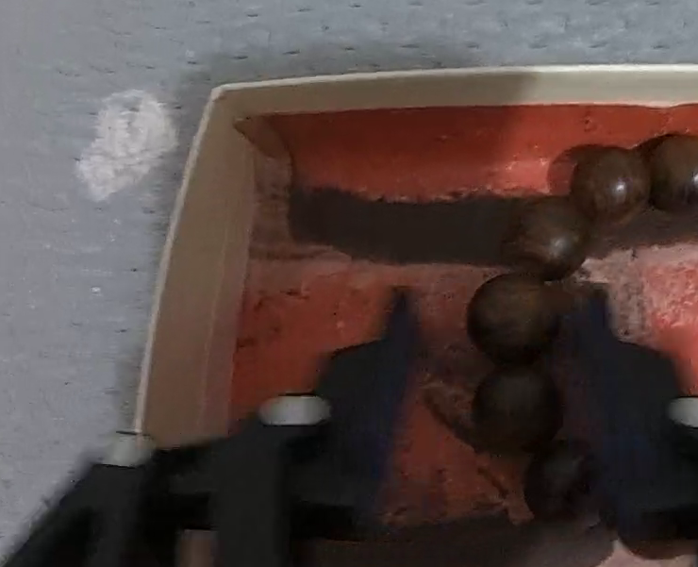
Which is at a greater distance from the camera, point x=57, y=123 or point x=621, y=560?
Answer: point x=57, y=123
Is point x=202, y=458 nearer than 10 centimeters to the camera or not? Reply YES or NO.
Answer: YES
In this image, is point x=250, y=99 over 30 centimeters away from the camera? Reply YES or NO.
Answer: NO
What distance is point x=48, y=190 from the camera at?
Answer: 18.5 centimeters
What is the depth value of point x=658, y=136?
Answer: 12.1 centimeters
Tell me the distance from the viewpoint to point x=323, y=110.
Answer: 13.5 centimeters
